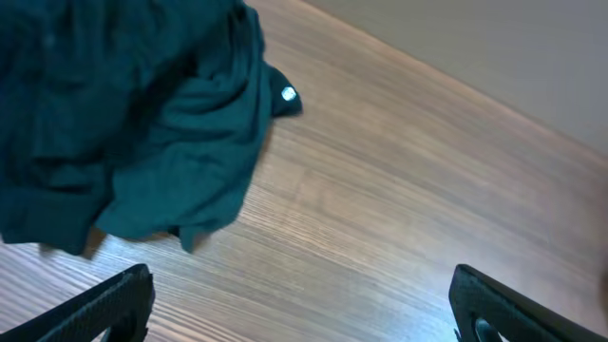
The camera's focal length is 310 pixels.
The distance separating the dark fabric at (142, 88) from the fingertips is 29.1 cm.
